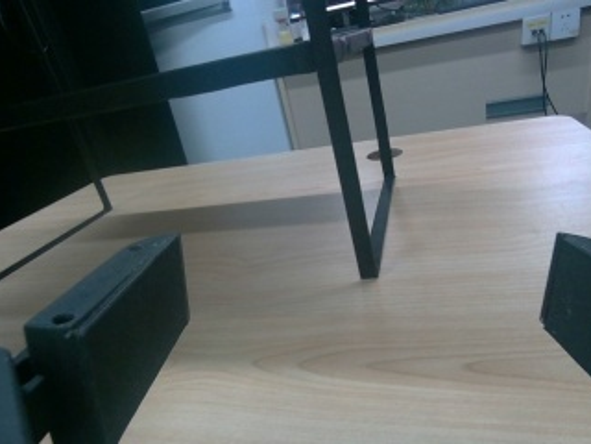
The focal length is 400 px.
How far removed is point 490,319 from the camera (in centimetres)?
19.2

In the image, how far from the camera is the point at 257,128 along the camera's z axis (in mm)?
1823

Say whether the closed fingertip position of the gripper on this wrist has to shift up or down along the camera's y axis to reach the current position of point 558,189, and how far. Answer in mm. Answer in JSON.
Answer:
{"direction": "up", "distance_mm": 32}

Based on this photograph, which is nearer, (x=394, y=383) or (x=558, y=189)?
(x=394, y=383)

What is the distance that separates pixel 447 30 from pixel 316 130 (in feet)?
2.122

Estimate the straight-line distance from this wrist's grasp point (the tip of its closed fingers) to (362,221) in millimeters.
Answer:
121

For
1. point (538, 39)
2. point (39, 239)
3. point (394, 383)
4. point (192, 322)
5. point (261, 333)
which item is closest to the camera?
point (394, 383)

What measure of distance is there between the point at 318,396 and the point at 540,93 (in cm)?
164.7

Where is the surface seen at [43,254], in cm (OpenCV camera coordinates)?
(-26.0, 3.4, 43.7)

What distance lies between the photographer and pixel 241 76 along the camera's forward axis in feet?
0.702

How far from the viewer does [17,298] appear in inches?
13.68

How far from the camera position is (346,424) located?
0.160 meters

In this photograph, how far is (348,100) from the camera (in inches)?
65.11

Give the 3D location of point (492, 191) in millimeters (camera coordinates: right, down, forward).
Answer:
(166, -26, 326)

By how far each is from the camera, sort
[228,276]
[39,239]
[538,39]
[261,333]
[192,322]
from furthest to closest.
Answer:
[538,39] > [39,239] > [228,276] > [192,322] > [261,333]

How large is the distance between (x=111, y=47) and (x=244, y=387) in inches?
69.60

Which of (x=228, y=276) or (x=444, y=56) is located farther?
(x=444, y=56)

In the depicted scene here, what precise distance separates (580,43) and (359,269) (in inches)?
62.57

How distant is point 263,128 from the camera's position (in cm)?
181.6

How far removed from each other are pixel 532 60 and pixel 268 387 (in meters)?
1.633

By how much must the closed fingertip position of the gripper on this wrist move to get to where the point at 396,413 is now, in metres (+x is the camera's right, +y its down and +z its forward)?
(0.023, 0.071, 0.048)

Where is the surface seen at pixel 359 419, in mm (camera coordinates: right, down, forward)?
(26, 80, 161)

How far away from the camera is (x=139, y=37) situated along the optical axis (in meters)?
1.611

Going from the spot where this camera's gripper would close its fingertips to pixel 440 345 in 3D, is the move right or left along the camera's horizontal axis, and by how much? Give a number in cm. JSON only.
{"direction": "right", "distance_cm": 5.1}

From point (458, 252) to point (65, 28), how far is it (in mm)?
1844

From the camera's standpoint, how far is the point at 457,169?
393mm
